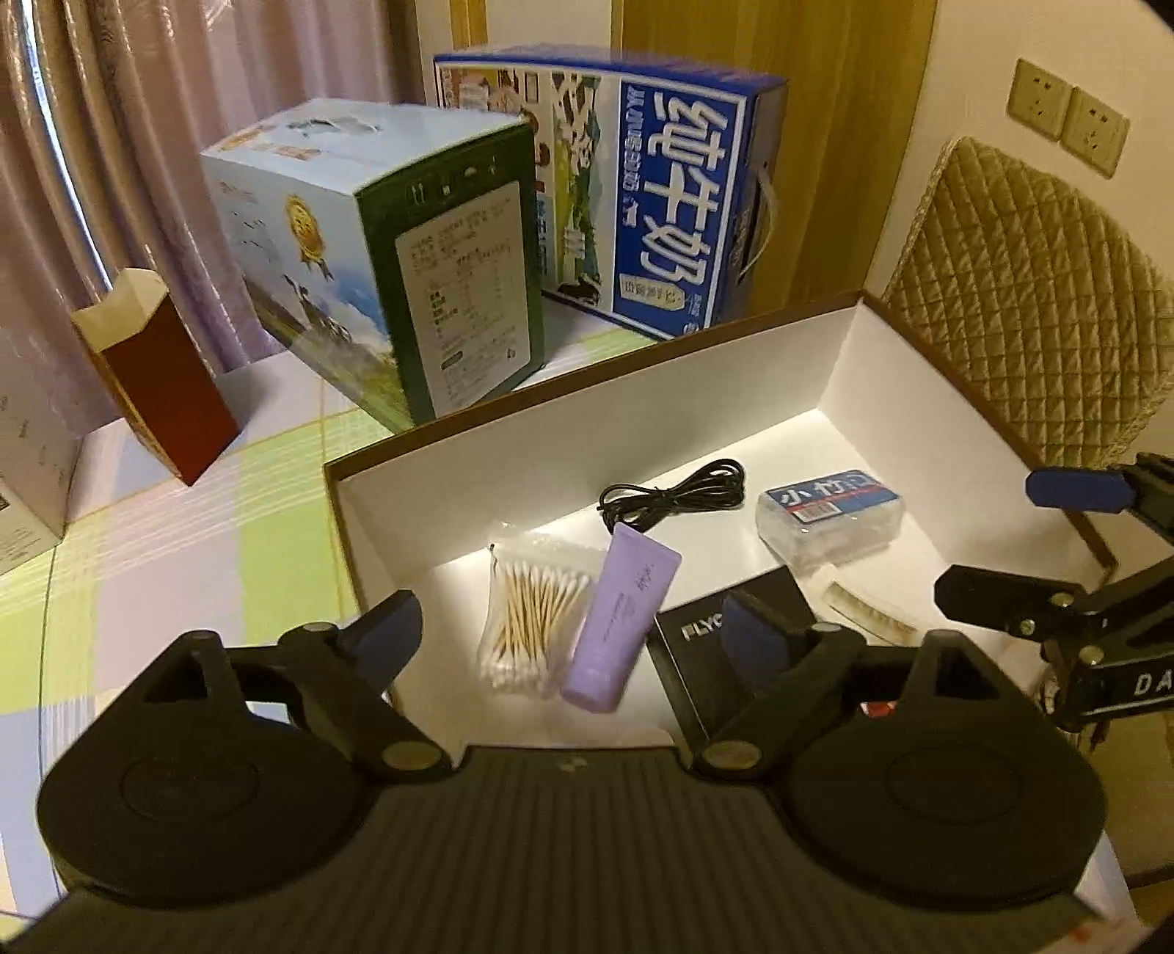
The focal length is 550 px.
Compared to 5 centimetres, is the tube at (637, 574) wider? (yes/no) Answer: No
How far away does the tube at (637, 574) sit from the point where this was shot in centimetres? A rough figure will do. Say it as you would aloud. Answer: Thirty-one centimetres
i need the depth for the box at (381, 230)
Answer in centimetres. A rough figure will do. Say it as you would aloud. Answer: Twenty-five centimetres
